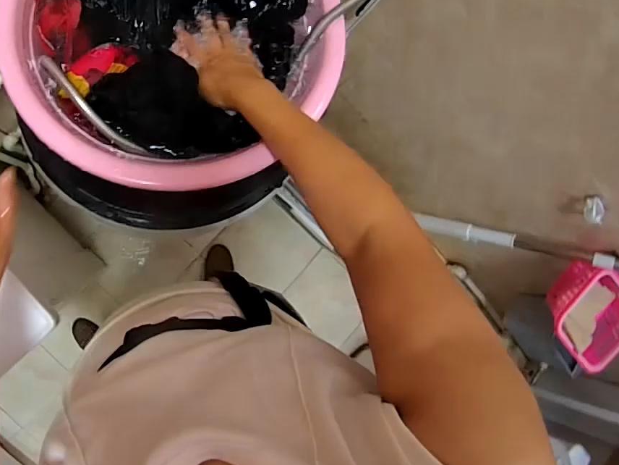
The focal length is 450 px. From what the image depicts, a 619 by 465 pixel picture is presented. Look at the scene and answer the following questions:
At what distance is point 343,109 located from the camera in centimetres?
133.5

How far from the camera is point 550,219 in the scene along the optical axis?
1.046m

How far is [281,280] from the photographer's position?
154.0 centimetres

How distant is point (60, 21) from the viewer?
1.413ft

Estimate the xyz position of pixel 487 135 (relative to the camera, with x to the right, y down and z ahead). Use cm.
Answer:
(43.0, -19.9, 97.4)

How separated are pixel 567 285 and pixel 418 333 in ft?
3.092

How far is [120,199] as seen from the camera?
594 mm

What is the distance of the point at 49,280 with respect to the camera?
3.683 feet

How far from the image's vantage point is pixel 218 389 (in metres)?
0.319

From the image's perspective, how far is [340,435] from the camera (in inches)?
10.10

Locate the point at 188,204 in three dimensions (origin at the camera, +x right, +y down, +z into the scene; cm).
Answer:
(-17.9, -4.1, 63.8)

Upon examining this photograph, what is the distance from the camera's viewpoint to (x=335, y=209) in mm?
420

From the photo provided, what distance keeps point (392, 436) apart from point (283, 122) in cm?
32.4

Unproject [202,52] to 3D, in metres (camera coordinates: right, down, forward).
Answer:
(-0.133, -0.234, 0.532)
